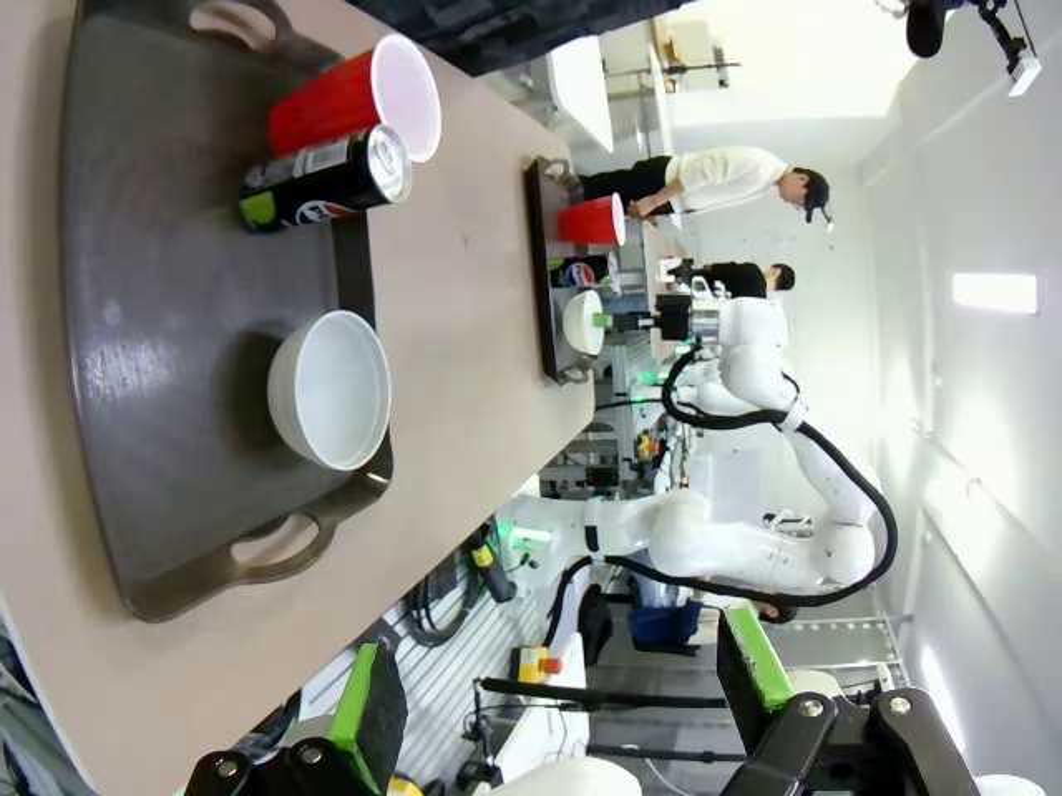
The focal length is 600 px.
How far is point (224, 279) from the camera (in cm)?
38.2
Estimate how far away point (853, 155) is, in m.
4.315
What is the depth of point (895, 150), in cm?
367.5
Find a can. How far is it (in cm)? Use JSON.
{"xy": [355, 173], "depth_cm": 34.7}
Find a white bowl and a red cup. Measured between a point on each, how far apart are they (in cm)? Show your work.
White bowl: pixel (329, 377), depth ≈ 47.1 cm
Red cup: pixel (591, 223), depth ≈ 104.0 cm
Offset across the image ≈ 42.1 cm
Depth offset = 104.0 − 47.1 = 56.9 cm
Total distance = √(offset across the image² + depth offset²) = √(42.1² + 56.9²) = 70.8 cm
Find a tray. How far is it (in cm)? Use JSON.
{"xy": [186, 302], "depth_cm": 35.1}
